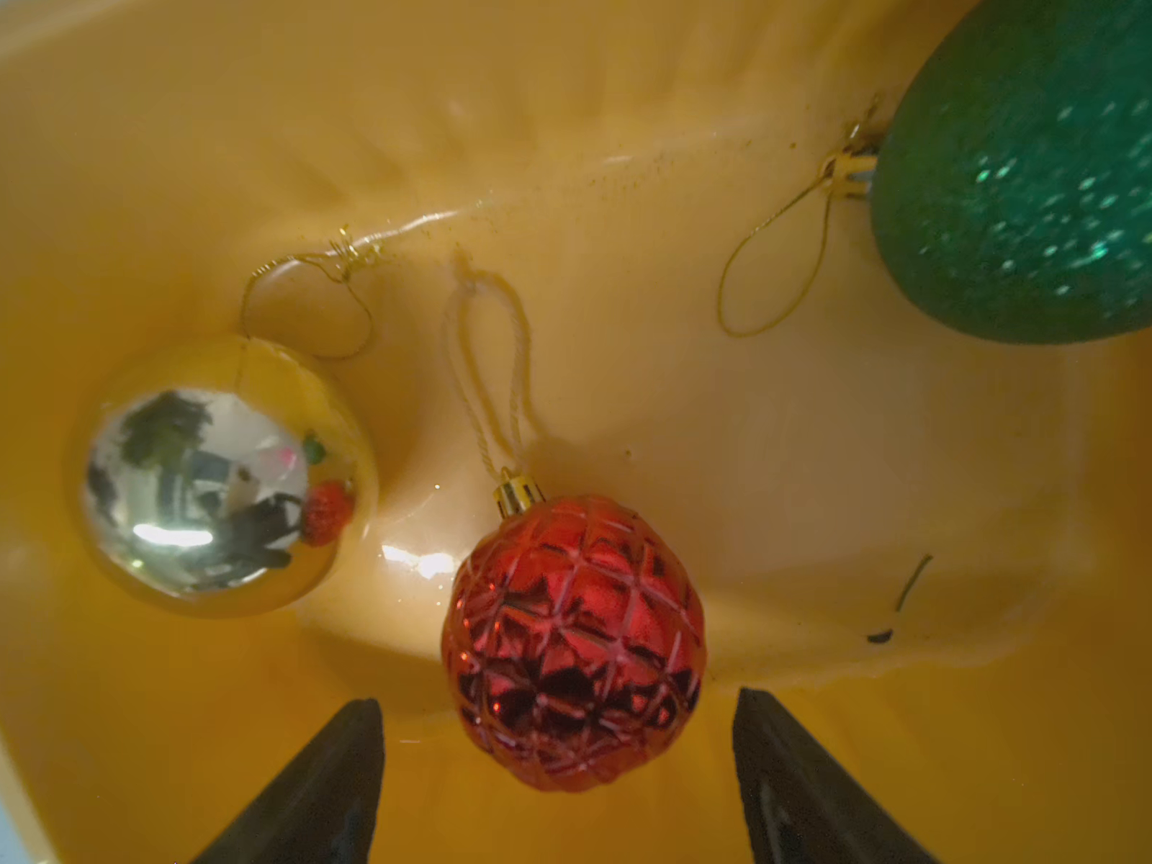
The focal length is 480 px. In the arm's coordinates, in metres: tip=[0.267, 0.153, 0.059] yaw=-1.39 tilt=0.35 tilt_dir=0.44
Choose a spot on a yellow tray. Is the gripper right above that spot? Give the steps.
Yellow tray: at (100, 151)
Going straight down, the gripper lands at: (520, 722)
Gap right in the picture ≈ -0.068 m
Gap up in the picture ≈ 0.097 m
Picture right, in the arm's axes = (cos(yaw), sin(yaw)) = (cos(-1.39), sin(-1.39)) = (0.180, -0.984)
Picture up, in the arm's axes = (-sin(yaw), cos(yaw)) = (0.984, 0.180)
Move = gap right · picture right + gap up · picture up = -0.068 · (0.180, -0.984) + 0.097 · (0.984, 0.180) = (0.083, 0.084) m
New position = tip + move = (0.267, 0.153) + (0.083, 0.084) = (0.350, 0.237) m
Distance to move = √(0.083² + 0.084²) = 0.118 m
Lined up (within 0.02 m)? 0.118 ≥ 0.02, so no
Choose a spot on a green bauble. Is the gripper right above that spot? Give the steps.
Green bauble: at (1027, 193)
Going straight down, the gripper lands at: (520, 722)
Gap right in the picture ≈ 0.082 m
Gap up in the picture ≈ 0.092 m
Picture right, in the arm's axes = (cos(yaw), sin(yaw)) = (cos(-1.39), sin(-1.39)) = (0.180, -0.984)
Picture up, in the arm's axes = (-sin(yaw), cos(yaw)) = (0.984, 0.180)
Move = gap right · picture right + gap up · picture up = 0.082 · (0.180, -0.984) + 0.092 · (0.984, 0.180) = (0.105, -0.064) m
New position = tip + move = (0.267, 0.153) + (0.105, -0.064) = (0.372, 0.089) m
Distance to move = √(0.105² + (-0.064)²) = 0.123 m
Lined up (within 0.02 m)? 0.123 ≥ 0.02, so no
